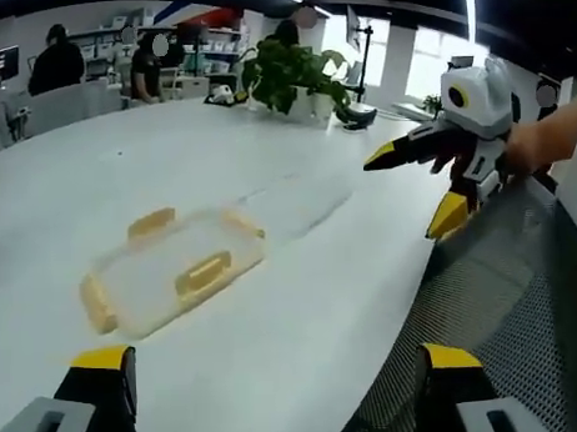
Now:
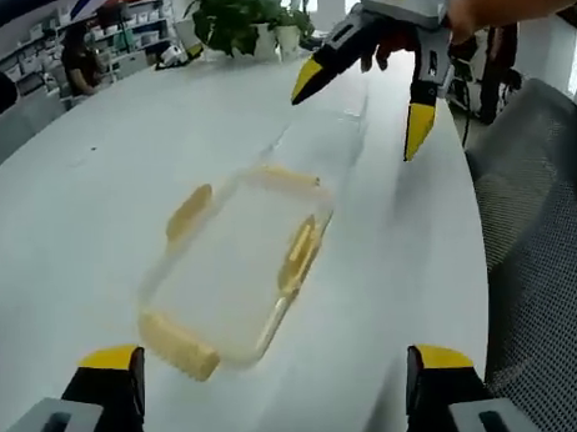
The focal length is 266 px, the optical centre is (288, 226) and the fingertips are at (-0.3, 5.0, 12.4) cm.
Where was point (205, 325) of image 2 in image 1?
[122, 300]
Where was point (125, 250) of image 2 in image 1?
[101, 233]
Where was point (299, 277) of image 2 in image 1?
[198, 294]
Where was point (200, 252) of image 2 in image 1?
[147, 254]
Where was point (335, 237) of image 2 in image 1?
[253, 279]
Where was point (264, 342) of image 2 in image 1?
[152, 327]
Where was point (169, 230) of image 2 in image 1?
[131, 229]
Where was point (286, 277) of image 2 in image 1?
[184, 288]
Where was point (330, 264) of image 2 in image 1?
[236, 296]
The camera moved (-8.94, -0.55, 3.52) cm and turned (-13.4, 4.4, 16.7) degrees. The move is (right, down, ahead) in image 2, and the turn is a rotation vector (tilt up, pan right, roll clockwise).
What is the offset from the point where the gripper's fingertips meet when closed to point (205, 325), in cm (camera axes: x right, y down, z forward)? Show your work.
In image 1: (122, 300)
Lens distortion: too large to triangulate
Depth ≈ 17.2 cm
Right of the camera ≈ -5.9 cm
Down from the camera ≈ 7.0 cm
From the fingertips = (right, down, depth) - fingertips = (-5.9, 7.0, 17.2) - (-0.3, 5.0, 12.4) = (-5.6, 2.0, 4.8) cm
Would the fingertips close on that exact spot? no
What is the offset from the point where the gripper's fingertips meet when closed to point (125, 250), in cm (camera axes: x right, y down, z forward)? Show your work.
In image 1: (101, 233)
Lens distortion: too large to triangulate
Depth ≈ 22.1 cm
Right of the camera ≈ -15.8 cm
Down from the camera ≈ 2.3 cm
From the fingertips = (right, down, depth) - fingertips = (-15.8, 2.3, 22.1) - (-0.3, 5.0, 12.4) = (-15.5, -2.7, 9.7) cm
Would the fingertips close on that exact spot? no
